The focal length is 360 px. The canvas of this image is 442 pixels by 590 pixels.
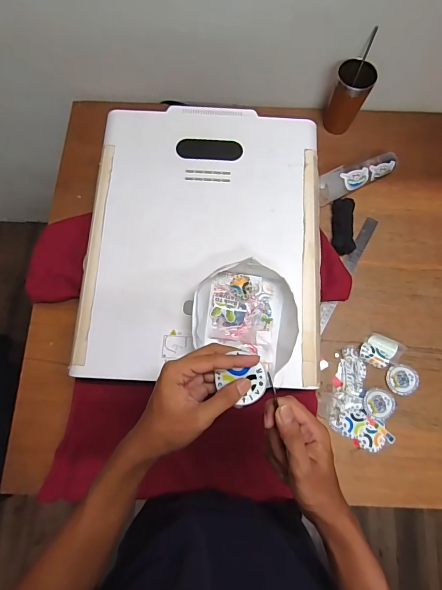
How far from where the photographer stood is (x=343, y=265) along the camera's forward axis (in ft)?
2.534

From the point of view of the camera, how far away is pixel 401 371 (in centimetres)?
72.2

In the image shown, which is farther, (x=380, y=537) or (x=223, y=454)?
(x=380, y=537)

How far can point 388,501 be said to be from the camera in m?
0.678

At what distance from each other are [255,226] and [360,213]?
1.099 feet

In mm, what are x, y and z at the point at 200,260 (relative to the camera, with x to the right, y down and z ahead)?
(-36, -60, 608)

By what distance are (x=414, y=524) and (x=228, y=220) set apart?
1.409 metres

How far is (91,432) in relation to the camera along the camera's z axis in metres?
0.661

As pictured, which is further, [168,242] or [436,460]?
[436,460]

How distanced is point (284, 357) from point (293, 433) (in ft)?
0.686

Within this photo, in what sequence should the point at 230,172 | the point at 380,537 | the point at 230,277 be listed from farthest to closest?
the point at 380,537, the point at 230,172, the point at 230,277

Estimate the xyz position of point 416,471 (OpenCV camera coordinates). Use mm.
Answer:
(377, 341, 686)

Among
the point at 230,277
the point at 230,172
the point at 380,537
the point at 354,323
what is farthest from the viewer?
the point at 380,537

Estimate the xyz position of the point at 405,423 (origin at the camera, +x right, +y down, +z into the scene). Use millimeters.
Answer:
(365, 255, 705)

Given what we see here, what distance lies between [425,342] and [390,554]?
3.452 ft

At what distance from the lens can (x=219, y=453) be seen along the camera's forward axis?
2.220ft

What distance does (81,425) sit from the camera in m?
0.654

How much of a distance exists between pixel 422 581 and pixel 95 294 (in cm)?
157.6

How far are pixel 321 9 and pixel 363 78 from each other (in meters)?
0.160

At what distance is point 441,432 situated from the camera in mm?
700

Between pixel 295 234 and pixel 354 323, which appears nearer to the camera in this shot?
pixel 295 234

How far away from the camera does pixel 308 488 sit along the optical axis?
1.172 feet

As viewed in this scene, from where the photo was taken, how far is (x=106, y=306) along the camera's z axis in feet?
1.921
